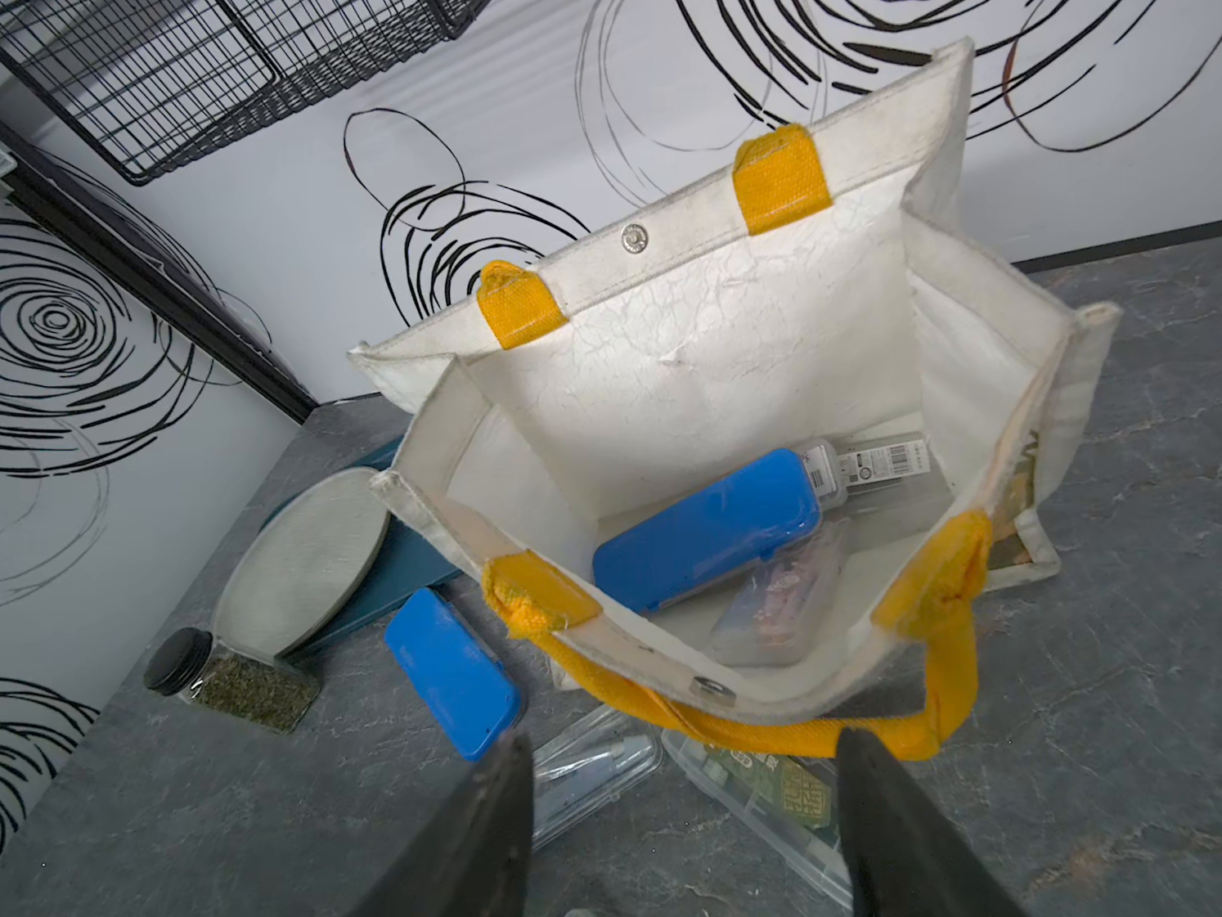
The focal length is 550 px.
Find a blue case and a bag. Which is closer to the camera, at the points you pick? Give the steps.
Blue case: at (707, 530), depth ≈ 33.2 cm
Bag: at (723, 362), depth ≈ 29.7 cm
Comparison: 29.7 < 33.2
Closer: bag
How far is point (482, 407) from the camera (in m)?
0.262
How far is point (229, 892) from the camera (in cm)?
38.6
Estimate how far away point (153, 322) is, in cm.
69.0
